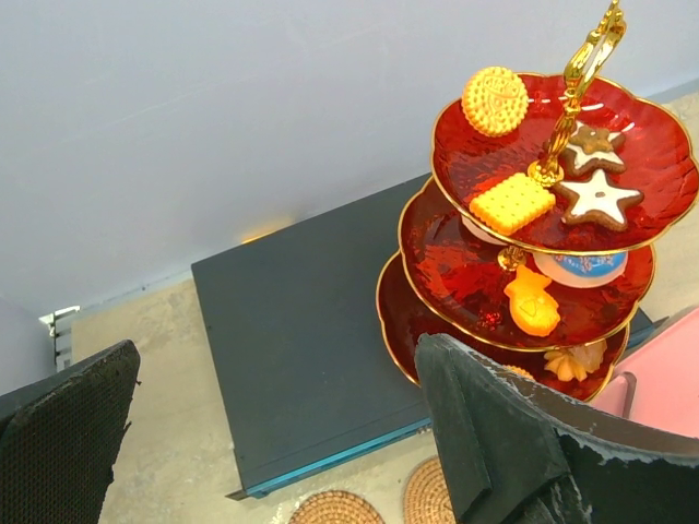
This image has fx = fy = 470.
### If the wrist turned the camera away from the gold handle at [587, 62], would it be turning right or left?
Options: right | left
left

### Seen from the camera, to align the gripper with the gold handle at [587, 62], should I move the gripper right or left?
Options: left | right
right

